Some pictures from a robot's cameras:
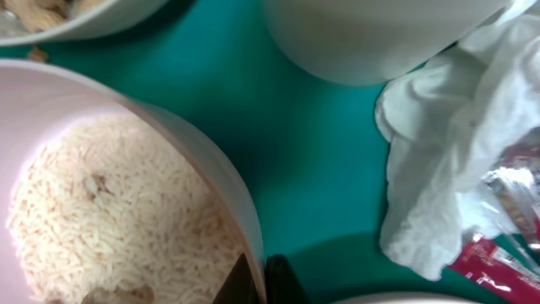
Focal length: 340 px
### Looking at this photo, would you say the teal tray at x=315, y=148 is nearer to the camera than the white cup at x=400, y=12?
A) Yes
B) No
B

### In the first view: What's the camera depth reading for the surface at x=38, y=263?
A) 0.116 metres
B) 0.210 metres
A

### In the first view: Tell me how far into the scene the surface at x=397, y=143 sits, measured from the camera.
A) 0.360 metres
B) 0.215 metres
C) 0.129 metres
C

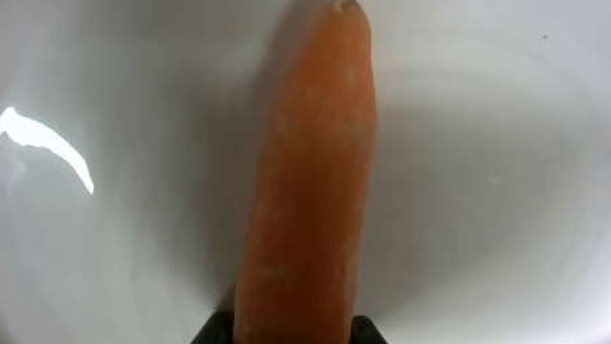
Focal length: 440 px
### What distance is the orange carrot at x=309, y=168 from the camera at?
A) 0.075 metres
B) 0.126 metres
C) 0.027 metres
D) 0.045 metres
A

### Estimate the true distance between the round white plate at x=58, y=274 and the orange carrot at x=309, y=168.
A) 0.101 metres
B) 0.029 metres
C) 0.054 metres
C

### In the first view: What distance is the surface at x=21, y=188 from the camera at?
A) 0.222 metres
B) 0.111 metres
B

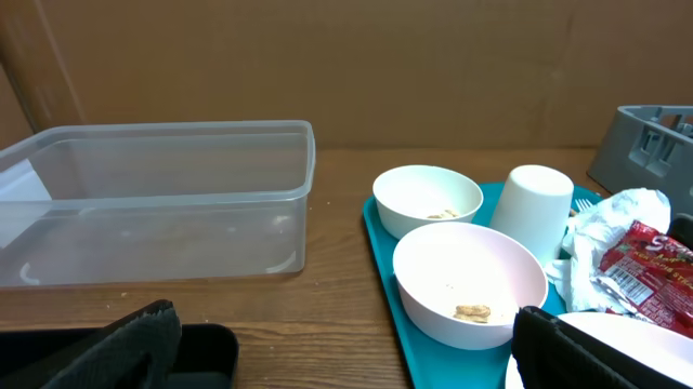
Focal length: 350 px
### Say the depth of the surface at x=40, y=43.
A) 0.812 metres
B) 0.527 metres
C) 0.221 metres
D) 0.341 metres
B

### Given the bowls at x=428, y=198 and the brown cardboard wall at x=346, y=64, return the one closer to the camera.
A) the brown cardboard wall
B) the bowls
B

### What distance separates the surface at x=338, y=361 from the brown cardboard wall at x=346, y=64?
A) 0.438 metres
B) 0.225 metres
A

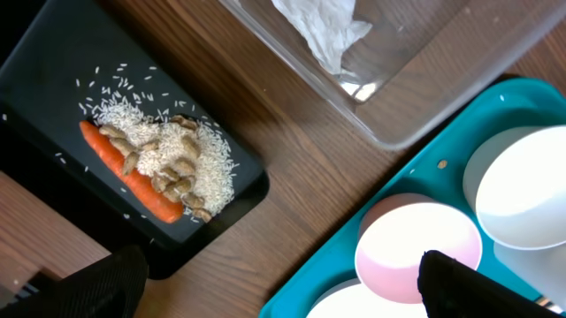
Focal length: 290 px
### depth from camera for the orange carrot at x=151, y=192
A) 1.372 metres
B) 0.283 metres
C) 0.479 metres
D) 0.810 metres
B

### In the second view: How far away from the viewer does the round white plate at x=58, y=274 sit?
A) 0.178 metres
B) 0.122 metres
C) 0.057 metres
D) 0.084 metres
D

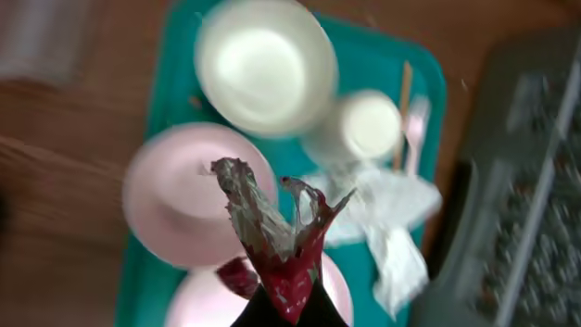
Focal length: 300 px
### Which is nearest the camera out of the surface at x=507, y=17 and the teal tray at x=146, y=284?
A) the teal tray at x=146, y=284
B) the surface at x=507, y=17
A

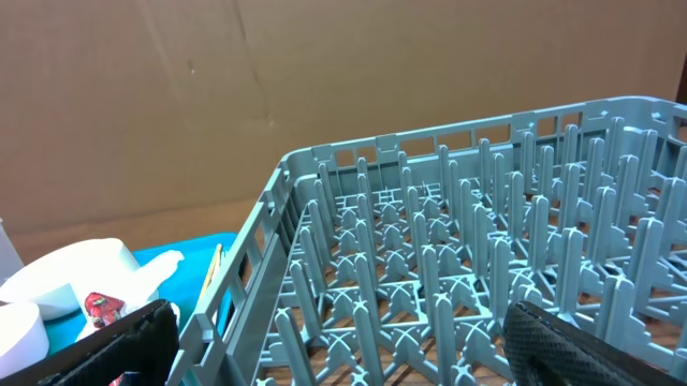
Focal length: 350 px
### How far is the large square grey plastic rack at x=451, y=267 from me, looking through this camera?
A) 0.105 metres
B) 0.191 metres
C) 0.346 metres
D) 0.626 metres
C

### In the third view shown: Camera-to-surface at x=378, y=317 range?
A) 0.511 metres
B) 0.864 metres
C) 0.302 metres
C

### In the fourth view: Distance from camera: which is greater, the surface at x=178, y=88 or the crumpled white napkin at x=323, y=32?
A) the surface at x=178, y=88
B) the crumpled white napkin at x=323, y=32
A

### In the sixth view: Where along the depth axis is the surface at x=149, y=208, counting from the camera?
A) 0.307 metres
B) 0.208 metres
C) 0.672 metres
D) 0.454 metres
C

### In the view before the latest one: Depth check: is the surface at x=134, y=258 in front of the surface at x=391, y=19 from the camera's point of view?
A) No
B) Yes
B

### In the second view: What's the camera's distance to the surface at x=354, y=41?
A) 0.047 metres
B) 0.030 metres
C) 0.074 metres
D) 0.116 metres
C

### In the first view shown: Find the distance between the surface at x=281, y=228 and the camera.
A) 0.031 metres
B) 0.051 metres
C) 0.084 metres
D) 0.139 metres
D

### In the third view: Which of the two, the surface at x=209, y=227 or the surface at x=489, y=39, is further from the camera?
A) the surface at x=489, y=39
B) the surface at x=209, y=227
A

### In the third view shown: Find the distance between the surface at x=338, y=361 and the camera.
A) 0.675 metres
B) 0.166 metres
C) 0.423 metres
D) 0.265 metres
D

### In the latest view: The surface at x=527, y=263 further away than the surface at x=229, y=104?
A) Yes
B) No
B

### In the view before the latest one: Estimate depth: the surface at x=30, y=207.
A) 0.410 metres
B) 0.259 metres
B

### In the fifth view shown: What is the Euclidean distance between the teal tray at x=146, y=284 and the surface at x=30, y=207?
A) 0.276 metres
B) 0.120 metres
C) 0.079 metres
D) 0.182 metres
B

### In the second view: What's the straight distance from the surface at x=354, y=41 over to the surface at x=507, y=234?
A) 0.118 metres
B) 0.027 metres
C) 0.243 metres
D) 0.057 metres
D

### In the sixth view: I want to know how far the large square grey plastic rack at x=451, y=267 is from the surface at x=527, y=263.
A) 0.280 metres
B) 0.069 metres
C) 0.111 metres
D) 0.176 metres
B

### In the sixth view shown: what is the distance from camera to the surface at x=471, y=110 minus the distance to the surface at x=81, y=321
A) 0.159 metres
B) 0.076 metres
A

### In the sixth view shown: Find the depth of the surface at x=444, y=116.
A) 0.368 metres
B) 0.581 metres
B

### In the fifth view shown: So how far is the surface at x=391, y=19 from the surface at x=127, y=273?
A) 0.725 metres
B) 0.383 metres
B

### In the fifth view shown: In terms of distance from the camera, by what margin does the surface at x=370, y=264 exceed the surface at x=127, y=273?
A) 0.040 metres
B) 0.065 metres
B

